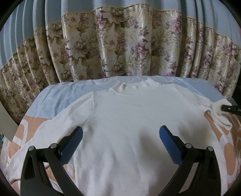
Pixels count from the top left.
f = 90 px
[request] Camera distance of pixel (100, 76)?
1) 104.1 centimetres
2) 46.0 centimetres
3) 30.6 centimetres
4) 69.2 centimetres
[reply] 4
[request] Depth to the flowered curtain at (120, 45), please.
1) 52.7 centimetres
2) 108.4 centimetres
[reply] 1
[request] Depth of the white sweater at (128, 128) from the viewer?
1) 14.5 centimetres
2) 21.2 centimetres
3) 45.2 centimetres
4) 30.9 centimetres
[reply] 2
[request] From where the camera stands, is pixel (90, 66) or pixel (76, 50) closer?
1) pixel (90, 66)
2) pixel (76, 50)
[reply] 2
